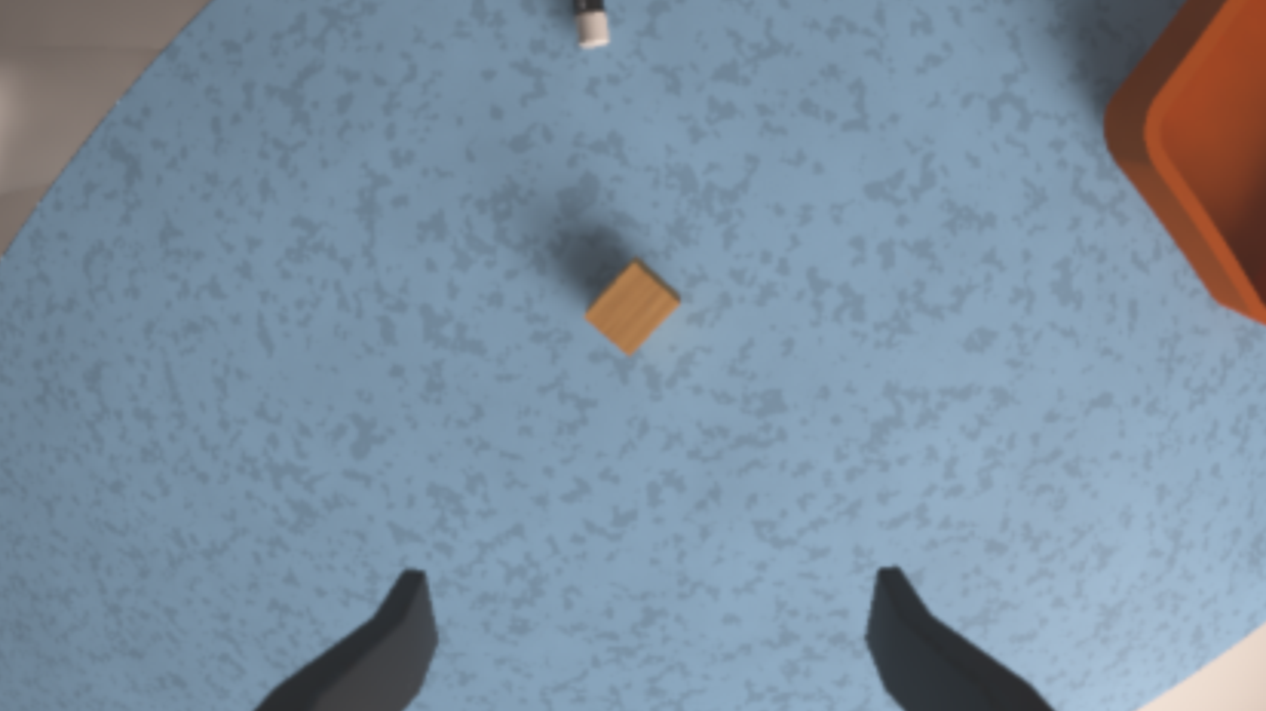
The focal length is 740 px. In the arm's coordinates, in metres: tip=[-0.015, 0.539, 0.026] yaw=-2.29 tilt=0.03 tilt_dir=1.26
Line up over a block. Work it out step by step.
Block: pixel (633, 304)
Where the gripper would land: (659, 436)
Error right in the image ≈ -0.008 m
Error up in the image ≈ 0.054 m
Image right, in the arm's axes = (cos(yaw), sin(yaw)) = (cos(-2.29), sin(-2.29)) = (-0.659, -0.752)
Image up, in the arm's axes = (-sin(yaw), cos(yaw)) = (0.752, -0.659)
Move = error right × image right + error up × image up = -0.008 × (-0.659, -0.752) + 0.054 × (0.752, -0.659) = (0.046, -0.030) m
New position = tip + move = (-0.015, 0.539) + (0.046, -0.030) = (0.031, 0.509) m
Distance to move = √(0.046² + (-0.030)²) = 0.055 m
Lined up before the move (within 0.02 m)? 0.055 ≥ 0.02, so no
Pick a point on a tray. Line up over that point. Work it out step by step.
Tray: pixel (1255, 127)
Where the gripper would land: (659, 436)
Error right in the image ≈ 0.241 m
Error up in the image ≈ 0.134 m
Image right, in the arm's axes = (cos(yaw), sin(yaw)) = (cos(-2.29), sin(-2.29)) = (-0.659, -0.752)
Image up, in the arm's axes = (-sin(yaw), cos(yaw)) = (0.752, -0.659)
Move = error right × image right + error up × image up = 0.241 × (-0.659, -0.752) + 0.134 × (0.752, -0.659) = (-0.058, -0.270) m
New position = tip + move = (-0.015, 0.539) + (-0.058, -0.270) = (-0.073, 0.269) m
Distance to move = √((-0.058)² + (-0.270)²) = 0.276 m
Lined up before the move (within 0.02 m)? 0.276 ≥ 0.02, so no
